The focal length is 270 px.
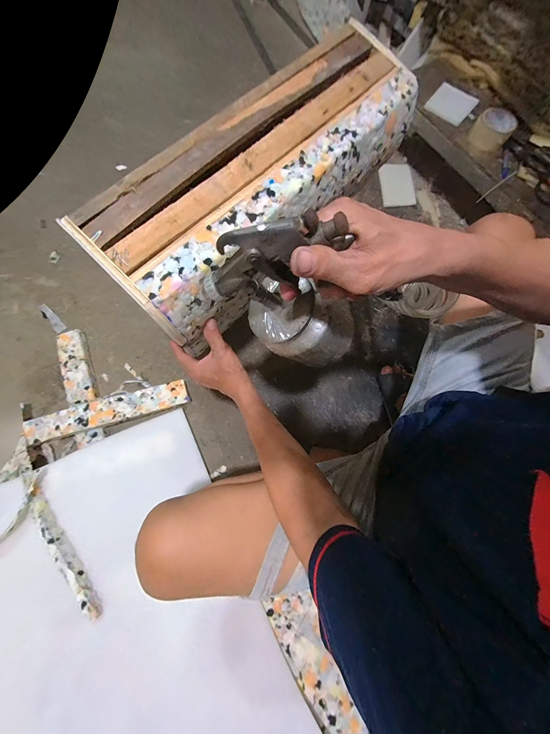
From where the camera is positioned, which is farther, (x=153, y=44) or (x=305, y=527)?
(x=153, y=44)

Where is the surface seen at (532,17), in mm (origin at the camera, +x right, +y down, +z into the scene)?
(638, -861, 652)

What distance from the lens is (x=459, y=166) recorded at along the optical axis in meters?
0.764

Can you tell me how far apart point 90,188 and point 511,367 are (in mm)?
1273

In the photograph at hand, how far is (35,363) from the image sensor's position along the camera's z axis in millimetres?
744

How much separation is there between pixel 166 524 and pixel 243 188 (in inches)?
16.28

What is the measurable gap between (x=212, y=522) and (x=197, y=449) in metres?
0.362

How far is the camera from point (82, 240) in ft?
0.961

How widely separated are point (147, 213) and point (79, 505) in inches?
22.96

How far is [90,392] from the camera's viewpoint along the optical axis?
2.231ft

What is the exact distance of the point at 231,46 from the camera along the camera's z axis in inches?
41.64

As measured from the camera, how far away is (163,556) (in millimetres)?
290

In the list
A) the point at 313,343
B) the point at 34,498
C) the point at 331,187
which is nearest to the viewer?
the point at 313,343

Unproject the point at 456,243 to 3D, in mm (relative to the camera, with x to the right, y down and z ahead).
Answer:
(138, -93, 202)

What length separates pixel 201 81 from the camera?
0.984m

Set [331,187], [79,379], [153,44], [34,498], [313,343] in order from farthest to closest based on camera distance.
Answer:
[153,44], [79,379], [34,498], [331,187], [313,343]

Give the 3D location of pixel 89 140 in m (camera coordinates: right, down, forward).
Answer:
(-0.668, -0.817, 0.956)

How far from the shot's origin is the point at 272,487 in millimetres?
340

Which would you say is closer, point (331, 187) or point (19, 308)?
point (331, 187)

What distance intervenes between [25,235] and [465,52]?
146.6cm

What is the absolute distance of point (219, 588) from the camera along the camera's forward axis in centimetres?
31.4

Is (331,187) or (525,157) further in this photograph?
(525,157)

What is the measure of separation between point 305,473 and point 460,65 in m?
1.271
